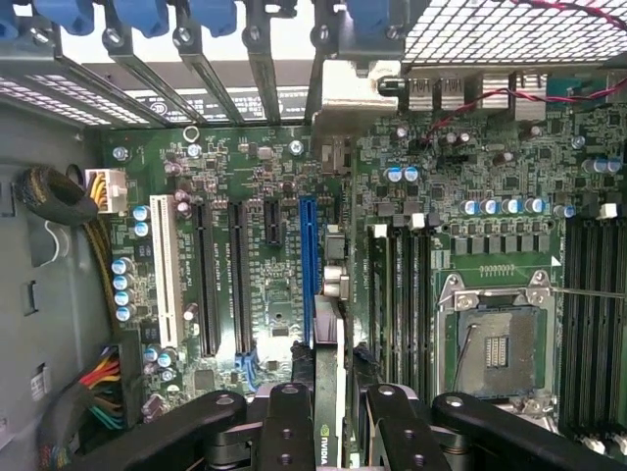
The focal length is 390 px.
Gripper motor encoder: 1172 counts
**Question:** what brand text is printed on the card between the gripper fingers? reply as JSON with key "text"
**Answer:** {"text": "NVIDIA"}

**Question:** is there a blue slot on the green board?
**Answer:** Yes, there is.

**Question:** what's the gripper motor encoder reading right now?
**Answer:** The gripper motor encoder reads 1172 counts.

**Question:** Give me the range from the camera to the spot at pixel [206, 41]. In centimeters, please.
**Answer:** Estimated at 11.3cm.

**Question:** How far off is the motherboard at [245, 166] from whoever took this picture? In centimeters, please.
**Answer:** About 22.3cm from the camera.

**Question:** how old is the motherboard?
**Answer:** Can't tell from the photo.

